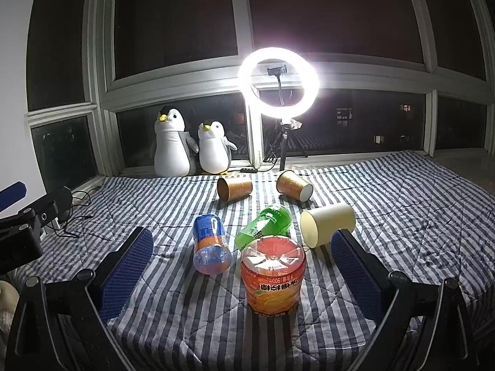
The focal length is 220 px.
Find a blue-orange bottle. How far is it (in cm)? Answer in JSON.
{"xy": [211, 245], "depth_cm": 33.7}
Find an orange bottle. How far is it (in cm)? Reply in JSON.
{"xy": [272, 275], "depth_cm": 22.8}
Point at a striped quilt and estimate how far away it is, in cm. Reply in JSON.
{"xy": [417, 226], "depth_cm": 37.1}
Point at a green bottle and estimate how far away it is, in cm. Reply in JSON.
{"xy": [265, 226], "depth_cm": 39.4}
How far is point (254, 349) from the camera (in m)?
0.208
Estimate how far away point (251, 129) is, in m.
0.881
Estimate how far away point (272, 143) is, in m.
0.879
